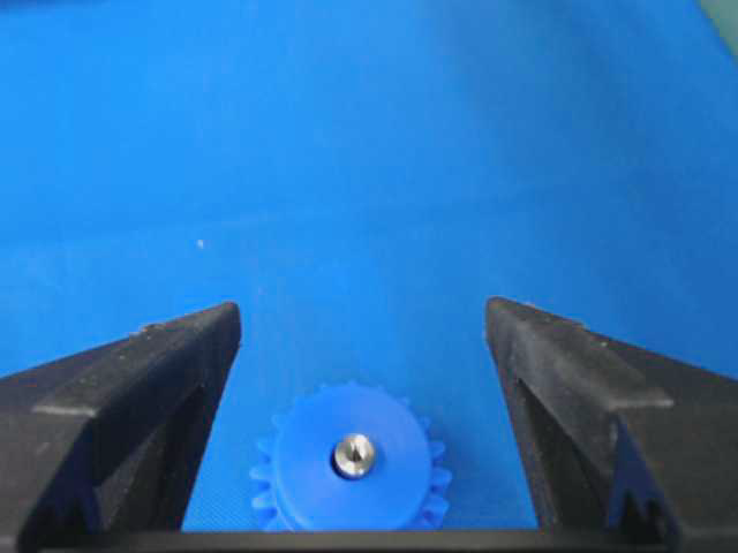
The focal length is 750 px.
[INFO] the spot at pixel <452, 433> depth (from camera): 266 mm
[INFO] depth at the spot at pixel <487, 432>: 267 mm
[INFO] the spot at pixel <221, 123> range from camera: 345 mm
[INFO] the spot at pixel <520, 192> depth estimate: 327 mm
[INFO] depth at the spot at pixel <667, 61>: 375 mm
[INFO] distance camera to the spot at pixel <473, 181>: 330 mm
